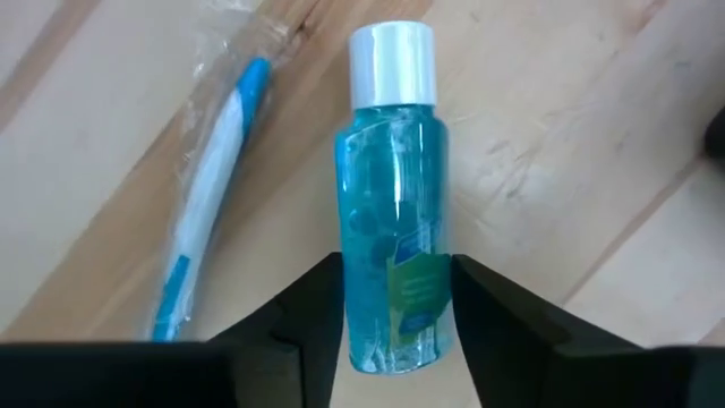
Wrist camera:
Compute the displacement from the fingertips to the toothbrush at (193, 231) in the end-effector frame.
To get to the toothbrush: 6 cm left, 1 cm up and 0 cm forward.

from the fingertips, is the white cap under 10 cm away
yes

